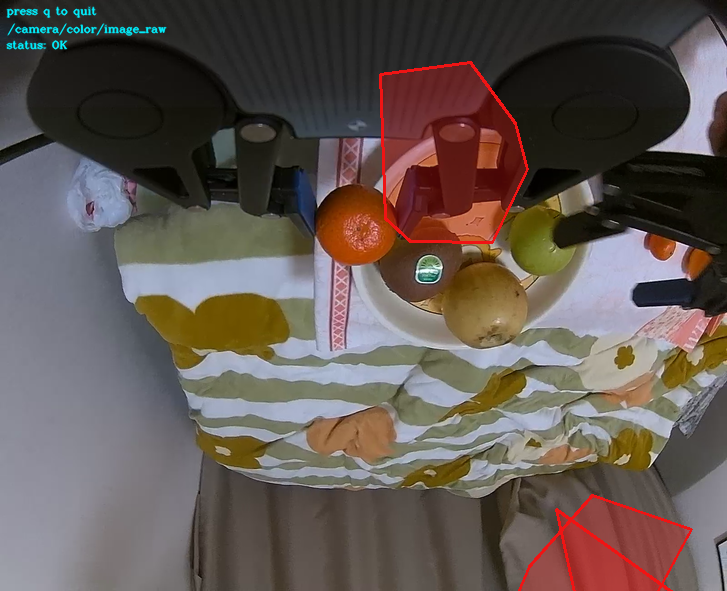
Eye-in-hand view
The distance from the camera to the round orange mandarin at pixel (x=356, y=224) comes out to 5.0 inches.
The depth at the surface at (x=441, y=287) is 9.6 inches.
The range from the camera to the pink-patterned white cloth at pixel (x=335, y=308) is 12.2 inches.
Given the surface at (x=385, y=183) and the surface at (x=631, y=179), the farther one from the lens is the surface at (x=385, y=183).
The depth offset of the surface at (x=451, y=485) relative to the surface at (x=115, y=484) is 22.4 inches.
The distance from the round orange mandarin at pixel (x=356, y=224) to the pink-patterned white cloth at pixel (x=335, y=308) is 7.4 inches.
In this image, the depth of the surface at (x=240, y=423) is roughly 29.6 inches.
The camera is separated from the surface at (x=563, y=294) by 10.5 inches.
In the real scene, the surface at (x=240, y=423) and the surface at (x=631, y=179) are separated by 32.7 inches, point to point.
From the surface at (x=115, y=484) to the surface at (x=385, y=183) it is 31.2 inches.
